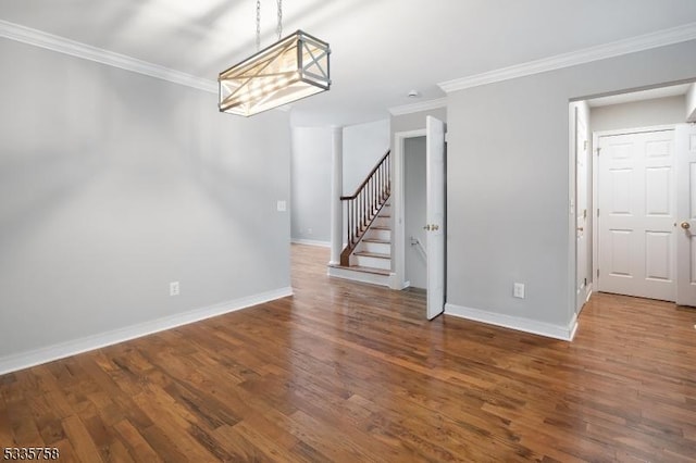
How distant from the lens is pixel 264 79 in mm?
1842

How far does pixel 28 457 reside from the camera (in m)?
1.66

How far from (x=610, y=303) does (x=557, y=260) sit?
178 cm

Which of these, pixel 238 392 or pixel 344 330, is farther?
pixel 344 330

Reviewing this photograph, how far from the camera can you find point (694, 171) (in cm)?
395

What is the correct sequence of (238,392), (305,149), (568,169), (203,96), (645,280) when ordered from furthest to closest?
(305,149), (645,280), (203,96), (568,169), (238,392)

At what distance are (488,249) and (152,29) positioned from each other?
11.2ft

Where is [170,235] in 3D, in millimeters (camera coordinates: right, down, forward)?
(-1715, 37, 3379)

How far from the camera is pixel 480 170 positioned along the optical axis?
3.56 meters

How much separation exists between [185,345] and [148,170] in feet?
5.28

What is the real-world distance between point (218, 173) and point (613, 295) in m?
5.14

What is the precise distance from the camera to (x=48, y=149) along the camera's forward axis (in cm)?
267

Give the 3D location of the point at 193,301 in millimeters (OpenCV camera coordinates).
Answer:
(-1580, 715, 3572)

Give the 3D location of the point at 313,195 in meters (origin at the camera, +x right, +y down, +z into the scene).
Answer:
(-0.98, -1.04, 9.98)

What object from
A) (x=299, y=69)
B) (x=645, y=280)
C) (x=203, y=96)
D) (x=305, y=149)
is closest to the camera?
(x=299, y=69)

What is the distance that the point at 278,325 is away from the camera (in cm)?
344

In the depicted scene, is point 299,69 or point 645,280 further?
point 645,280

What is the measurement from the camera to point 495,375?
244 centimetres

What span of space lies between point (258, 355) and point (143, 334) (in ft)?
4.08

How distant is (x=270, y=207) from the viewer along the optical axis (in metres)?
4.27

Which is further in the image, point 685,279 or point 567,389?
point 685,279

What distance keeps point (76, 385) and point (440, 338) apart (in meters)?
2.74

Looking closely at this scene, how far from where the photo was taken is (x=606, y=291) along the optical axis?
4.67 m
